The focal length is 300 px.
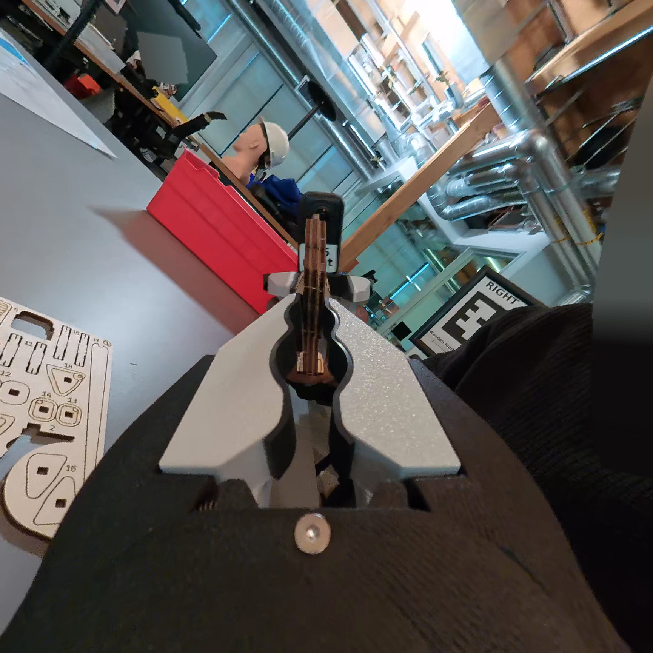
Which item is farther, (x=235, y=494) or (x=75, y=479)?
(x=75, y=479)

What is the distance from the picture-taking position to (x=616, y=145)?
2.498 m

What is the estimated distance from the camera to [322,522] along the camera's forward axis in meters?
0.052

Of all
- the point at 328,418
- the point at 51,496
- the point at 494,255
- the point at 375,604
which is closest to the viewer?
the point at 375,604

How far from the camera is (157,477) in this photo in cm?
6.1

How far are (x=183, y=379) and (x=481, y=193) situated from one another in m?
3.983

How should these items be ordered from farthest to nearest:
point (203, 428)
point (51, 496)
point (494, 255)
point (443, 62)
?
1. point (494, 255)
2. point (443, 62)
3. point (51, 496)
4. point (203, 428)

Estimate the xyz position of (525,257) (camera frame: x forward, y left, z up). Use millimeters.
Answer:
(3054, -1943, 673)

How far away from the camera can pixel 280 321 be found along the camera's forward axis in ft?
0.364

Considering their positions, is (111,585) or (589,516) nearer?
(111,585)

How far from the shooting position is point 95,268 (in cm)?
23.4

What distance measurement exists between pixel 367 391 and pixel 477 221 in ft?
15.737

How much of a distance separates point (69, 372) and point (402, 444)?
0.169 m

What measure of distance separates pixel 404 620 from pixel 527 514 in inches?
1.25

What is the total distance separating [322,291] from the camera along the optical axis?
5.32 inches

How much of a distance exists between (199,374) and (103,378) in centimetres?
11.9

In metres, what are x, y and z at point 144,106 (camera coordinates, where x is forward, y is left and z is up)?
(3.199, 1.959, 2.359)

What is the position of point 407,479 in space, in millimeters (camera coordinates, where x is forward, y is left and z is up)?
(63, -16, -32)

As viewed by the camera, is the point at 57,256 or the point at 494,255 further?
the point at 494,255

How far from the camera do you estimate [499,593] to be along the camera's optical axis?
45mm

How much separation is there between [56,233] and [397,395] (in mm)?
284

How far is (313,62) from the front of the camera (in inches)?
177.77

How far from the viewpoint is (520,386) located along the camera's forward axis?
0.313 meters
